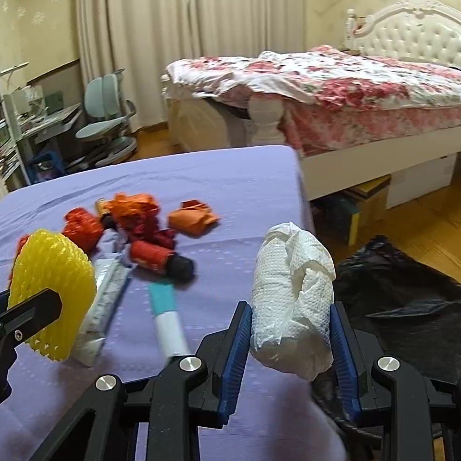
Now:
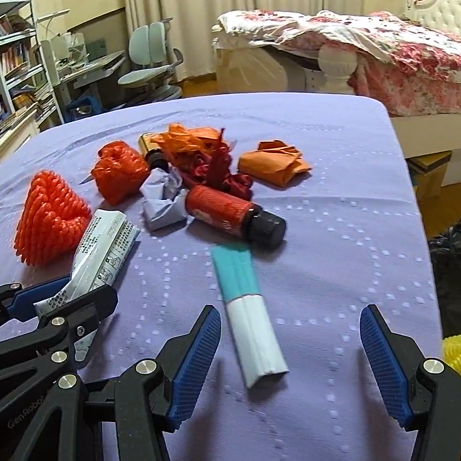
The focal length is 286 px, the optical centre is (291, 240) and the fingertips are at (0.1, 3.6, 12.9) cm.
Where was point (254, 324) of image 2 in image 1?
[170, 331]
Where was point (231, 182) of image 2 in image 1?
[159, 236]
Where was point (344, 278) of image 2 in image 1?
[233, 297]
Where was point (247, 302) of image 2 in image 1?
[166, 316]
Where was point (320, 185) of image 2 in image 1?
[225, 231]
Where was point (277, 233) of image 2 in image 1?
[188, 270]
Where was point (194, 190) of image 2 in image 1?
[134, 244]
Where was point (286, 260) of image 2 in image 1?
[196, 288]
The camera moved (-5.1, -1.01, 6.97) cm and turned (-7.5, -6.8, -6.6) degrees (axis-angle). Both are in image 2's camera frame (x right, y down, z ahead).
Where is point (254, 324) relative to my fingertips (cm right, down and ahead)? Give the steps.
Same point in image 1: (170, 331)
Lens distortion: too large to triangulate
Depth ≈ 12.6 cm
Right of the camera ≈ -1.7 cm
Down from the camera ≈ 3.9 cm
From the fingertips = (right, down, depth) - fingertips = (-1.7, 3.9, 12.6) - (0.1, 3.6, 12.9) = (-1.8, 0.3, -0.3) cm
Would closing now pinch that exact spot? yes
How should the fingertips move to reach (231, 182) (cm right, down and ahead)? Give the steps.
Same point in image 1: (159, 236)
Lens distortion: too large to triangulate
Depth ≈ 19.3 cm
Right of the camera ≈ -4.2 cm
Down from the camera ≈ -4.0 cm
From the fingertips = (right, down, depth) - fingertips = (-4.2, -4.0, 19.3) - (0.1, 3.6, 12.9) = (-4.3, -7.6, 6.4) cm
Would closing now pinch that exact spot? no
